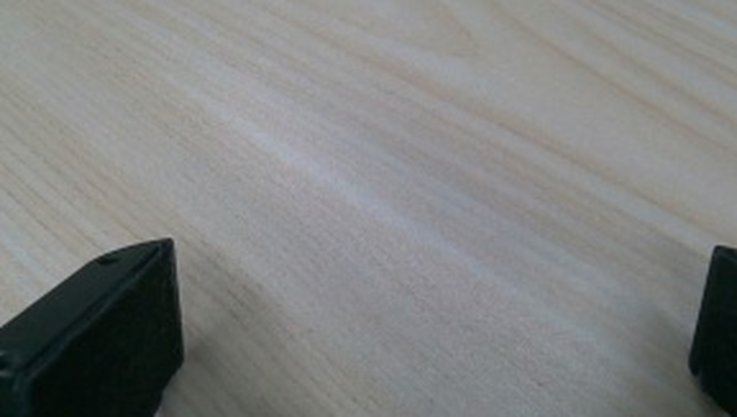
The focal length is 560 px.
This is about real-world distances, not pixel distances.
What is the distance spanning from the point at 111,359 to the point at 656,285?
93mm

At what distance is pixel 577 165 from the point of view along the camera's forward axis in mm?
117

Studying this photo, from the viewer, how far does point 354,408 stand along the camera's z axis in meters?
0.094

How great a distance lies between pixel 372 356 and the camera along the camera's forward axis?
0.098 meters

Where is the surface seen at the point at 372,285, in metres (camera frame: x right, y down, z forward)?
(0.001, 0.015, 0.105)

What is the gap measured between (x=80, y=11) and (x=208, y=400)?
105 mm

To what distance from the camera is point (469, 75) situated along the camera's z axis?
129 millimetres

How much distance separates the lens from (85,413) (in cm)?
6.1

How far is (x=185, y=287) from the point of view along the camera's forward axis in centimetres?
10.6

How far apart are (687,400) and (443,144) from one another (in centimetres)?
6.6

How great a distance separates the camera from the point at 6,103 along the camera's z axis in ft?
0.423

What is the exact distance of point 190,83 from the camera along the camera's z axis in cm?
13.0

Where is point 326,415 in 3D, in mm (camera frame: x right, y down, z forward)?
(-7, 35, 94)

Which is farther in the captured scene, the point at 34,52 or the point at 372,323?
the point at 34,52

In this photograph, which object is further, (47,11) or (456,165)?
(47,11)

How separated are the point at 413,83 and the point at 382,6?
2.6 centimetres

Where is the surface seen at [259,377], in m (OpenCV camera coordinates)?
(-0.019, 0.030, 0.097)

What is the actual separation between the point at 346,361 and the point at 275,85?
66 millimetres

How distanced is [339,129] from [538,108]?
45 mm

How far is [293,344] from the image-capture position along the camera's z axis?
100mm
